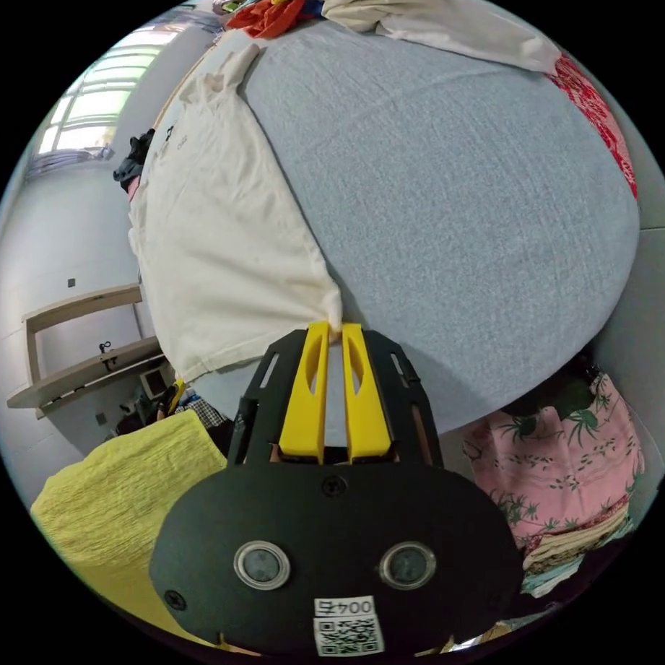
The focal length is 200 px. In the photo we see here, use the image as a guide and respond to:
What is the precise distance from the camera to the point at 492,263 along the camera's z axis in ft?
0.384

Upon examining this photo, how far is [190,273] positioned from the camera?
30.6 centimetres

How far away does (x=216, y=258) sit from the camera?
0.257 meters

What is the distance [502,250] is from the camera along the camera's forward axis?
11.1 cm

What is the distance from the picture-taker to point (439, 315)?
0.482 ft

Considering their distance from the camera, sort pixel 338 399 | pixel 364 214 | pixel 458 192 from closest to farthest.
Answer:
pixel 458 192
pixel 364 214
pixel 338 399

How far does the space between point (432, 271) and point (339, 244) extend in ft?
0.276

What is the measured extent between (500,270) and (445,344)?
7.4cm

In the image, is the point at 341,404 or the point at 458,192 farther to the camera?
the point at 341,404

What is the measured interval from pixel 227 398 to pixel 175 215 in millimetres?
406

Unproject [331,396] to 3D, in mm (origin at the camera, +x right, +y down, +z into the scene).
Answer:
(-2, 69, 212)

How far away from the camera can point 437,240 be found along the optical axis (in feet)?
0.436

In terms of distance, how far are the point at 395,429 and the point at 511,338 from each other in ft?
0.448

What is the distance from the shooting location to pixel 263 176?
7.35 inches

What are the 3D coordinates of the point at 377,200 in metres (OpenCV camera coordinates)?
(0.037, -0.111, 0.145)

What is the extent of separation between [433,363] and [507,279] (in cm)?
9.2

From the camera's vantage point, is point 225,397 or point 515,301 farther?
point 225,397

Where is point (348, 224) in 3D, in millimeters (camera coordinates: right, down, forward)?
(13, -95, 163)

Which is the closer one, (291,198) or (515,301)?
(515,301)

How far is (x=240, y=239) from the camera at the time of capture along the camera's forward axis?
0.226 m

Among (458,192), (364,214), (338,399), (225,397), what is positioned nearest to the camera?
(458,192)

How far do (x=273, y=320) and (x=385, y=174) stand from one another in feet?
0.627

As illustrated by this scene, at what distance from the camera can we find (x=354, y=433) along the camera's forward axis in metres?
0.064
